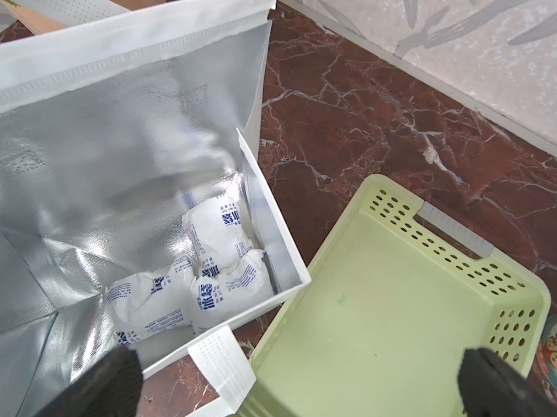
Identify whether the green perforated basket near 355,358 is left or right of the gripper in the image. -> right
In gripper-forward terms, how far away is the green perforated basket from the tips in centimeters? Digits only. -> 18.8
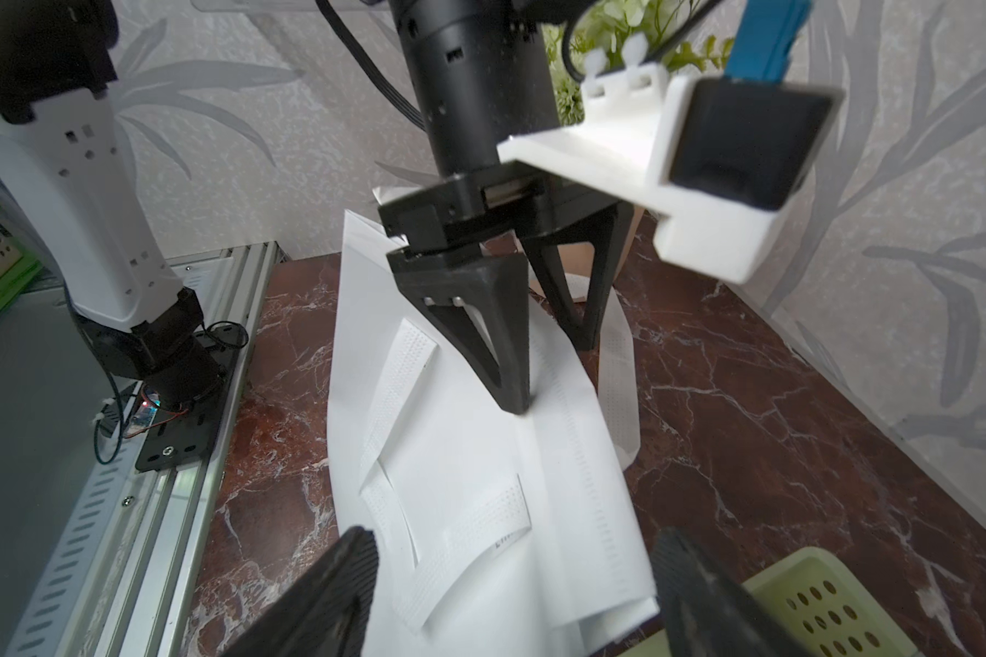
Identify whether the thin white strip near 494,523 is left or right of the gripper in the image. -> left
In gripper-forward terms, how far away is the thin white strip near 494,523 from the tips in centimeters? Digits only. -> 5.2
